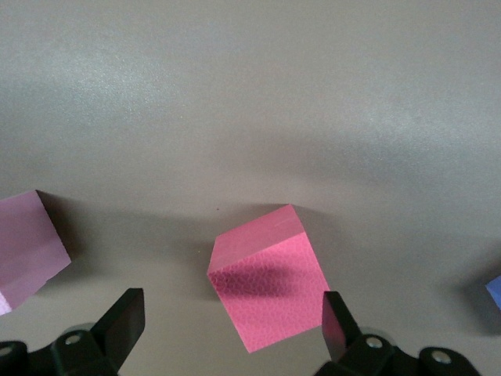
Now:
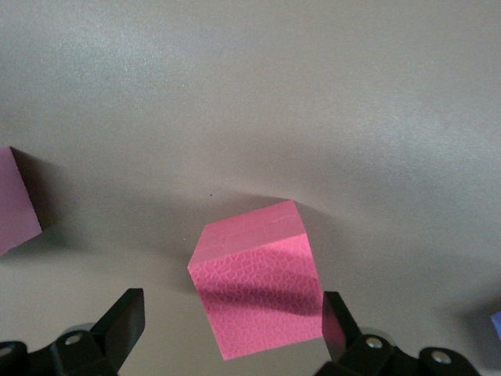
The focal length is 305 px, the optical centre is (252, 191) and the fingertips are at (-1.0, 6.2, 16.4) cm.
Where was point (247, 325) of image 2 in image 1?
[265, 318]
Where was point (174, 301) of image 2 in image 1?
[196, 309]
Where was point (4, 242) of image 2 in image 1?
[40, 275]
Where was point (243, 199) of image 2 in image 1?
[246, 209]
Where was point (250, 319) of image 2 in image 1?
[266, 313]
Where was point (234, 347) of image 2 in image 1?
[256, 340]
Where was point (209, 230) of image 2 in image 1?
[220, 240]
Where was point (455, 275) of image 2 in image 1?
[447, 252]
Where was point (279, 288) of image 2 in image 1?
[289, 283]
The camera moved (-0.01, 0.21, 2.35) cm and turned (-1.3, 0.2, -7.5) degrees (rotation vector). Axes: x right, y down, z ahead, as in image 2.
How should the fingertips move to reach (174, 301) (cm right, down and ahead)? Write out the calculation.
Match in image 1: (196, 309)
Lens distortion: small
With the camera's turn undone = (196, 309) rotated by (1.3, -0.2, 7.5) degrees = (181, 293)
Disparity in y = 293 − 301 = -8 px, too small to triangulate
Depth ≈ 22.1 cm
Right of the camera ≈ -5.8 cm
Down from the camera ≈ 8.1 cm
Offset = (right, down, depth) − fingertips = (-5.8, 8.1, 22.1) − (-1.0, 6.2, 16.4) = (-4.8, 1.9, 5.7) cm
If I closed now, would that point be between the fingertips? no
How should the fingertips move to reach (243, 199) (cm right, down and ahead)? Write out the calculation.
Match in image 1: (246, 209)
Lens distortion: small
With the camera's turn undone = (246, 209) rotated by (1.3, -0.2, 7.5) degrees = (243, 201)
Disparity in y = 201 − 199 = 2 px, too small to triangulate
Depth ≈ 20.2 cm
Right of the camera = (x − centre x) × depth / focal length = (243 − 252) × 20.2 / 305 = -0.6 cm
Down from the camera = (y − centre y) × depth / focal length = (199 − 191) × 20.2 / 305 = 0.5 cm
Offset = (right, down, depth) − fingertips = (-0.6, 0.5, 20.2) − (-1.0, 6.2, 16.4) = (0.4, -5.7, 3.8) cm
If I closed now, would that point be between the fingertips? no
